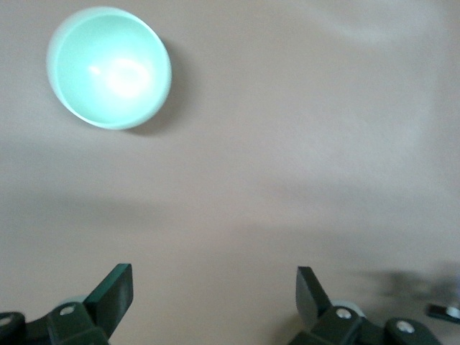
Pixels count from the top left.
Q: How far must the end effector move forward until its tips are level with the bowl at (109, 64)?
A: 8.5 inches
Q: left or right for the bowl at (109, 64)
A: left
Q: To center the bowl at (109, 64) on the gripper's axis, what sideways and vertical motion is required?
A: left 6.0 inches, then up 7.5 inches
